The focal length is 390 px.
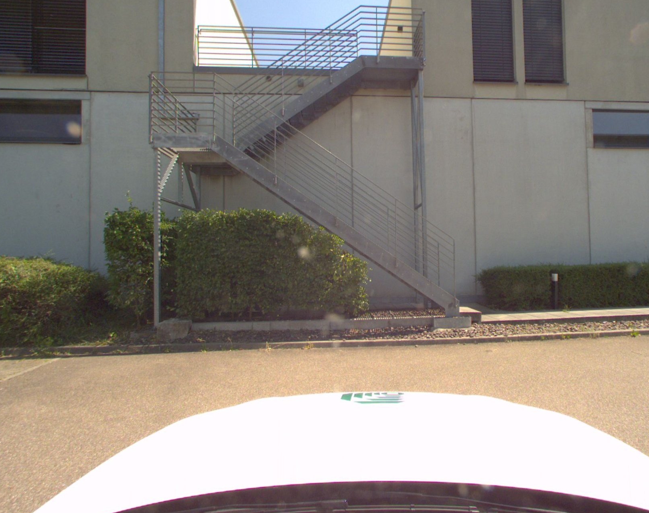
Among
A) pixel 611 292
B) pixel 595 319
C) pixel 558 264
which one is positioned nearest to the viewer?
pixel 595 319

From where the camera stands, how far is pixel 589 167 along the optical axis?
8.75 metres

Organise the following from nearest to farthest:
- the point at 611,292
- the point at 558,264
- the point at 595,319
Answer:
the point at 595,319, the point at 611,292, the point at 558,264

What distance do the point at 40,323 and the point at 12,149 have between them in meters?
4.89

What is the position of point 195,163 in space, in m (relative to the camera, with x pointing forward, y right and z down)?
(7.96, -2.48, -1.81)

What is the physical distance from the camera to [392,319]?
6680mm

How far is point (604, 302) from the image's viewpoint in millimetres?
7613

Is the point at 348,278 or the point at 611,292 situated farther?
the point at 611,292

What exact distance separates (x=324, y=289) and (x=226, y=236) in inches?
72.8

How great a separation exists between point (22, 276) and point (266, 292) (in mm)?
3737

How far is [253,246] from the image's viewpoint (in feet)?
21.7

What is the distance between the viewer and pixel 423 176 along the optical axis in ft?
28.9

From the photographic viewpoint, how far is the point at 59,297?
674cm

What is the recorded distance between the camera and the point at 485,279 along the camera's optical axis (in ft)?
27.4

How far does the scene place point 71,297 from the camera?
6.77m

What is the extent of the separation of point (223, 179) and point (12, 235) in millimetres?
4566

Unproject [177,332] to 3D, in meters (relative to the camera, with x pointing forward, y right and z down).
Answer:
(6.52, -2.28, 1.18)

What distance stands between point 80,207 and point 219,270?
14.5ft

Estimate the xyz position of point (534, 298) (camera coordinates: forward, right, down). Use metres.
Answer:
(7.83, 4.49, 0.89)

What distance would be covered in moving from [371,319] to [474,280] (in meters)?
3.51

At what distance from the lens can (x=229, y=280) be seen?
7.12 metres

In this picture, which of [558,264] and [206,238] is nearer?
[206,238]
